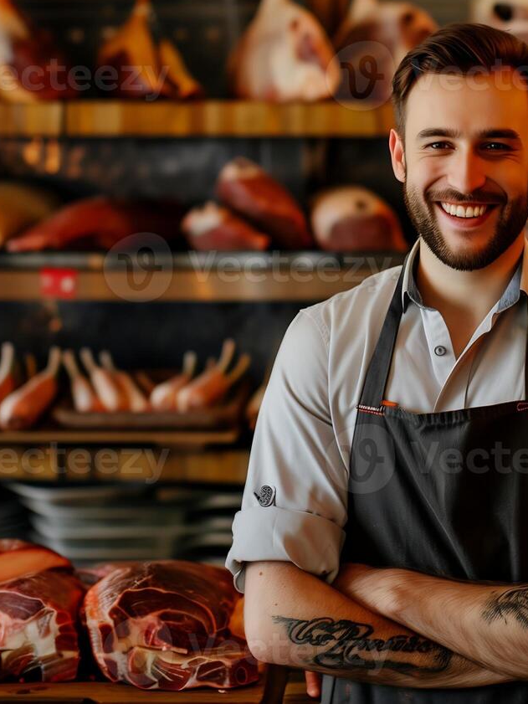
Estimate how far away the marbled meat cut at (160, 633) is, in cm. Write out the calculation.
Opposite edges: (88, 634), (242, 634)
Real span ≈ 26.4 cm
Span in pixels = 242 - 88 = 154 px
Focal length ≈ 1120 px
Depth = focal length × real span / span in pixels = 1120 × 26.4 / 154 = 192.0 cm
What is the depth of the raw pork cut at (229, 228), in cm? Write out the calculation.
Opposite edges: (184, 236), (267, 236)
Real span ≈ 24.3 cm
Span in pixels = 267 - 184 = 83 px
Depth = focal length × real span / span in pixels = 1120 × 24.3 / 83 = 327.9 cm
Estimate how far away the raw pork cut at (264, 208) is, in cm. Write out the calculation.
Opposite edges: (218, 172), (312, 241)
Real span ≈ 34.4 cm
Span in pixels = √((312 - 218)² + (241 - 172)²) = 117 px
Depth = focal length × real span / span in pixels = 1120 × 34.4 / 117 = 329.3 cm
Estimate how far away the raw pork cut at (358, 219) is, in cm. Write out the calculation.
Opposite edges: (310, 221), (399, 221)
Real span ≈ 26.0 cm
Span in pixels = 399 - 310 = 89 px
Depth = focal length × real span / span in pixels = 1120 × 26.0 / 89 = 327.2 cm
